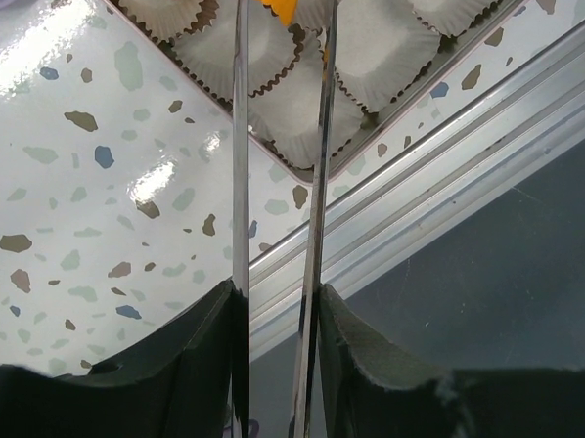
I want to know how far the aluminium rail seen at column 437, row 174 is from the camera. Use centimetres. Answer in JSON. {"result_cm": 31.0}
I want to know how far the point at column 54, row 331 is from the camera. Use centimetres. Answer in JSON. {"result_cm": 32.0}
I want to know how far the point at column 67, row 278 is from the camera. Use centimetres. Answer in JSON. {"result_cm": 29.8}
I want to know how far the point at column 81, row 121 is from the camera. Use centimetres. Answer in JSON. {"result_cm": 24.5}
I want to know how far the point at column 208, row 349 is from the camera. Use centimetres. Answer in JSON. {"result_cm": 9.3}
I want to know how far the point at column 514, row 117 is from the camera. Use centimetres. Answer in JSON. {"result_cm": 29.7}
